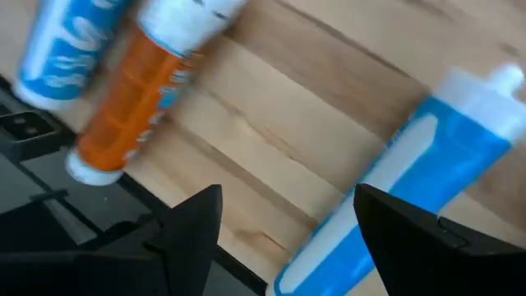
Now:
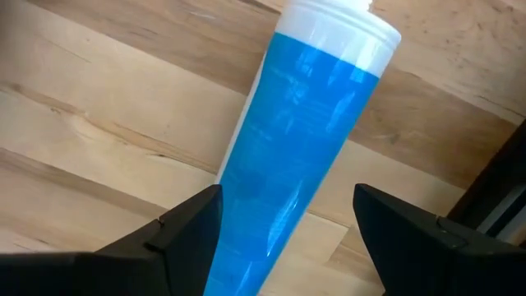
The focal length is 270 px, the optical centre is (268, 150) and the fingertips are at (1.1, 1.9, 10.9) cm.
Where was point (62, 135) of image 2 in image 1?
[229, 128]
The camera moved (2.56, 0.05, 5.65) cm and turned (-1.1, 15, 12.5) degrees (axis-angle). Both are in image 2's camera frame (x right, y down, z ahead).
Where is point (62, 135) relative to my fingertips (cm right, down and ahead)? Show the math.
Match in image 1: (229, 128)
Lens distortion: small
With the camera's turn undone = (229, 128) rotated by (1.1, -15, -12.5) degrees = (148, 139)
Shift in x = 148 - 62 = 86 px
Pixels from centre = 148 - 268 = -120 px
Depth = (focal length · move right - pixels from centre · move ahead) / shift = (270 · 2.56 - (-120) · 5.65) / 86 = (691.2 - (-678)) / 86 = 1369.2 / 86 = 15.9 cm
Right of the camera ≈ -12.3 cm
Down from the camera ≈ -0.9 cm
From the fingertips = (right, down, depth) - fingertips = (-12.3, -0.9, 15.9) - (1.1, 1.9, 10.9) = (-13.4, -2.8, 5.0) cm
Would closing now pinch that exact spot? no
